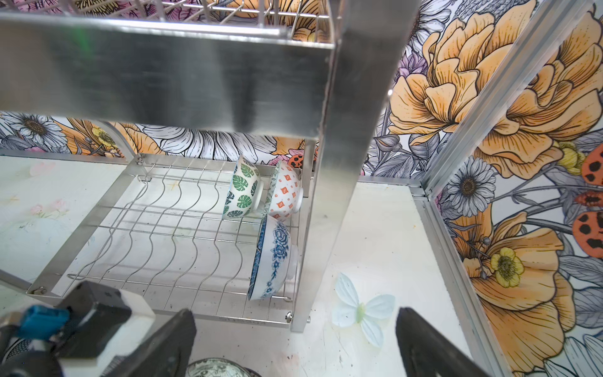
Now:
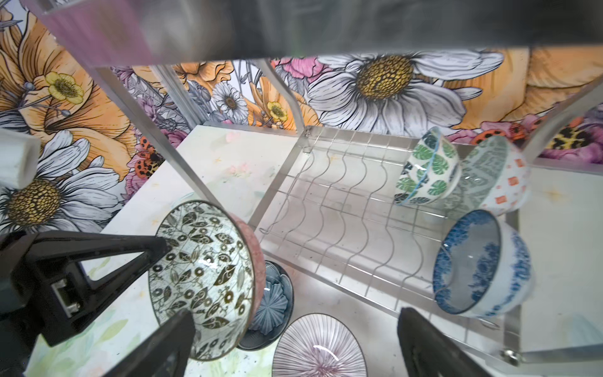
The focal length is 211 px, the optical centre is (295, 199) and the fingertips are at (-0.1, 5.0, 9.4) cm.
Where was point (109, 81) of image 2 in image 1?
out of view
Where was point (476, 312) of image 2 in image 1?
[258, 292]
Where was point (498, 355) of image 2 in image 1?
[285, 319]
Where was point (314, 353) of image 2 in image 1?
out of view
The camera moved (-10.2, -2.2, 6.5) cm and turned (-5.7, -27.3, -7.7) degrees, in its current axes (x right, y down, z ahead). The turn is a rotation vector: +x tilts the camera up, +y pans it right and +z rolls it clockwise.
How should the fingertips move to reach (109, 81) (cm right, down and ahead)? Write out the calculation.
In image 1: out of view, so can't triangulate
Depth ≈ 17.2 cm
Right of the camera ≈ -15.2 cm
Down from the camera ≈ -9.1 cm
Offset = (right, down, depth) - fingertips = (-15.2, -9.1, 17.2) - (-0.1, 5.0, 9.4) = (-15.1, -14.1, 7.8) cm
Between the fingers? no
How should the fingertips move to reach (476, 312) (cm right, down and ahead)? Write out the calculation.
In image 1: (258, 292)
Lens distortion: small
Corrected for the turn = (258, 292) rotated by (5.7, 27.3, 7.7) degrees = (349, 270)
Parallax in x = 349 - 476 = -127 px
Pixels from centre = 349 - 295 = 54 px
Depth = (focal length · move right - pixels from centre · move ahead) / parallax = (211 · (-10.2) - 54 · 6.5) / (-127) = (-2152.2 - 351) / (-127) = -2503.2 / (-127) = 19.7 cm
Right of the camera ≈ 17.0 cm
Down from the camera ≈ 9.8 cm
Offset = (right, down, depth) - fingertips = (17.0, 9.8, 19.7) - (-0.1, 5.0, 9.4) = (17.1, 4.8, 10.3) cm
Between the fingers? no
